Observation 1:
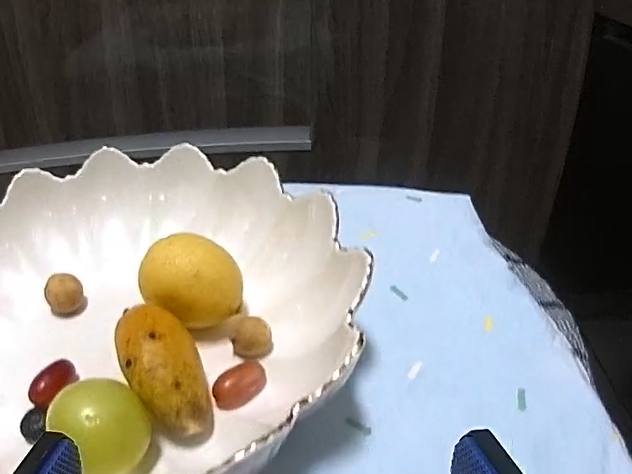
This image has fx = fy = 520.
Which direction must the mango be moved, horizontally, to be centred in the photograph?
right
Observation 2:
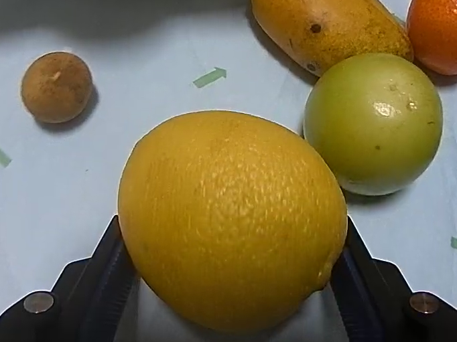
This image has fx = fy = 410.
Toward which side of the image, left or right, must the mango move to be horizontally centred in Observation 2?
left
